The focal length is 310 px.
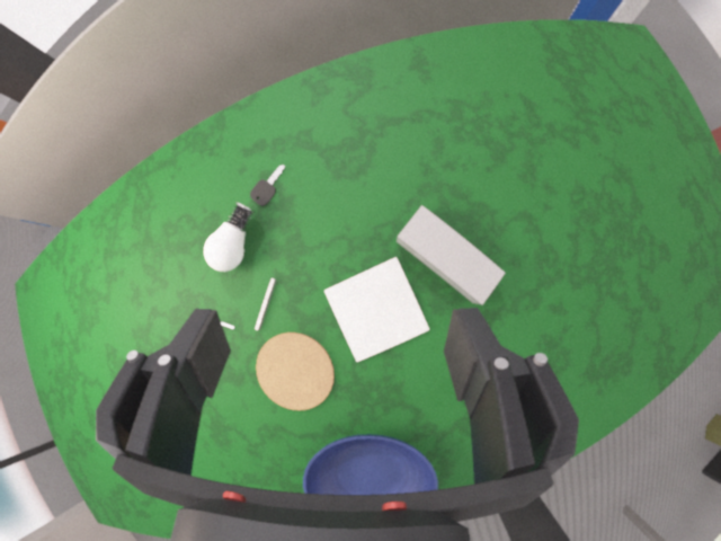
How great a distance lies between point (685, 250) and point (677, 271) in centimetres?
4.2

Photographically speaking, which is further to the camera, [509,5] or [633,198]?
[509,5]

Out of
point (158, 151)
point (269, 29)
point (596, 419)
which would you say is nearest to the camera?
point (596, 419)

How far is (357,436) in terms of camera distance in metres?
0.274

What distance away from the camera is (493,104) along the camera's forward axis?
318 millimetres

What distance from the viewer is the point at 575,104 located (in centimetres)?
30.8

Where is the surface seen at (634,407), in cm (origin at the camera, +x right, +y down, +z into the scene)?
(38.7, 19.3, 27.7)

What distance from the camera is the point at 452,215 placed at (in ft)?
1.038

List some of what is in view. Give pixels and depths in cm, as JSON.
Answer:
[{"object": "bulb", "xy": [228, 241], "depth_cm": 29.8}, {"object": "bowl", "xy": [368, 468], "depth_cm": 30.5}, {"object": "tile", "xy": [376, 309], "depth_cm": 31.4}, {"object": "coaster", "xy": [294, 371], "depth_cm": 31.9}, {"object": "block", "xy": [450, 256], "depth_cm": 28.1}, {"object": "key", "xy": [266, 188], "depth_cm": 33.4}]

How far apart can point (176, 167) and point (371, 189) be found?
0.273 metres

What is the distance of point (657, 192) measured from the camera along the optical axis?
0.947ft

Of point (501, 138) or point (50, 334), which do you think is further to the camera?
point (50, 334)

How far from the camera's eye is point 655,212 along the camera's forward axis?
11.35 inches

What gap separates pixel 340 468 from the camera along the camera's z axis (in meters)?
0.308

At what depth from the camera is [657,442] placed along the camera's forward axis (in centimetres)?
97.8

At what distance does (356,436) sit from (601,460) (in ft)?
5.523

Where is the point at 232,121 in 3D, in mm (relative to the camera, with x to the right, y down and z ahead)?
(-170, -198, 348)

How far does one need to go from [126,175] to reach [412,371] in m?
0.495
